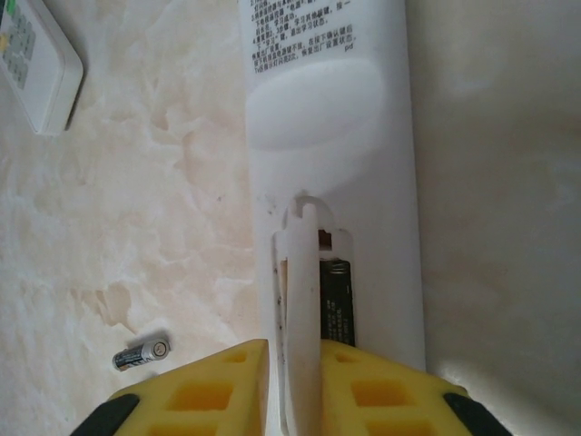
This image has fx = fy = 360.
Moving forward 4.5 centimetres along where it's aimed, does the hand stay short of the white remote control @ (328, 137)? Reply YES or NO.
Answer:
NO
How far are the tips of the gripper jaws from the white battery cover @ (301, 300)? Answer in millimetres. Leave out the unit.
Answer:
24
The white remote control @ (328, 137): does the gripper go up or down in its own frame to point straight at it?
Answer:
up
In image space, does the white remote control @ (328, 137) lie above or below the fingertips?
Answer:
above
